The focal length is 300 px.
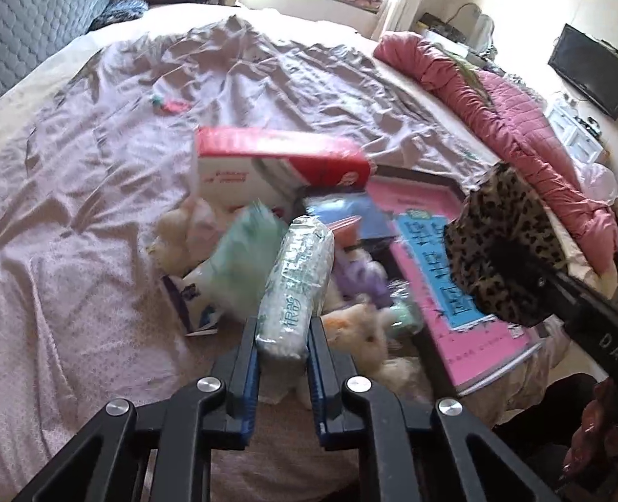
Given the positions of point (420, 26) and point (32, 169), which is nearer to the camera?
point (32, 169)

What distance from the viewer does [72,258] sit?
204 mm

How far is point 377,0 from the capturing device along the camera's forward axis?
7.333ft

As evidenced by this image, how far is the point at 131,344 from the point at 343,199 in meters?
0.22

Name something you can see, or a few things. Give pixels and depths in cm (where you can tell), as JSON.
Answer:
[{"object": "purple plush", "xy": [364, 275], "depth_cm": 21.6}, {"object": "pink quilt", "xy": [508, 118], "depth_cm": 83.2}, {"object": "cream plush toy", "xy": [362, 333], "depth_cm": 18.2}, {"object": "mint green pack", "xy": [240, 260], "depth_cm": 18.7}, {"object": "clear-wrapped tissue pack", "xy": [296, 284]}, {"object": "wrinkled lilac sheet", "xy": [93, 201], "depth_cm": 25.2}]

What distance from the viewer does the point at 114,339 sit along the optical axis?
180mm

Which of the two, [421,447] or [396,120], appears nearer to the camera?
[421,447]

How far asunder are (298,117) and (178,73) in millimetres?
250

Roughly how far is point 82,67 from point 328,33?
120.5 centimetres

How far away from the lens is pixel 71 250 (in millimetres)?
211

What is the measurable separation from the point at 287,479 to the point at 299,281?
0.510ft

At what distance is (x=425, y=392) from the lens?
23.0 centimetres

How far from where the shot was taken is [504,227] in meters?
0.14

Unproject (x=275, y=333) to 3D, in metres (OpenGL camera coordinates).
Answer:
(-0.012, -0.030, -0.106)

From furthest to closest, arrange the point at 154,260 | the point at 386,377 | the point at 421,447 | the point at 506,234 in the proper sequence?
the point at 154,260 > the point at 386,377 > the point at 506,234 > the point at 421,447

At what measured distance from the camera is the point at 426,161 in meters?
0.53

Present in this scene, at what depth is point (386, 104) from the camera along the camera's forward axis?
625mm

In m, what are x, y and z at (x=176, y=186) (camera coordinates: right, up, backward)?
(-0.145, 0.072, -0.302)
